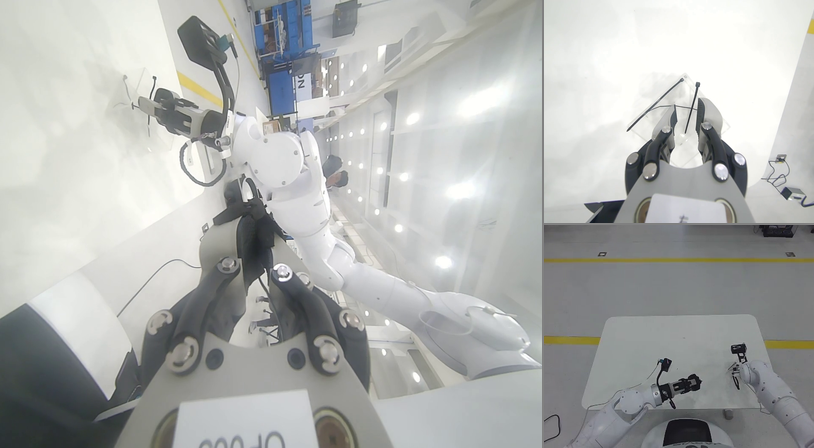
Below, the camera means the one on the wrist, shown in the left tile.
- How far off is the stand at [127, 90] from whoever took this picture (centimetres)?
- 30.7 centimetres.
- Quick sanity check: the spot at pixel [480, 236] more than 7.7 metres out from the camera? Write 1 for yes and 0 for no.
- 0
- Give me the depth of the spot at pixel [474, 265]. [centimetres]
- 404.5 centimetres.
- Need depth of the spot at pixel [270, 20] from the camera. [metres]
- 4.791 metres.
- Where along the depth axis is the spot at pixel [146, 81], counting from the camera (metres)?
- 0.355 metres.
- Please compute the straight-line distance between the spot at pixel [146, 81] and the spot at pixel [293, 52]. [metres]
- 6.375 metres.
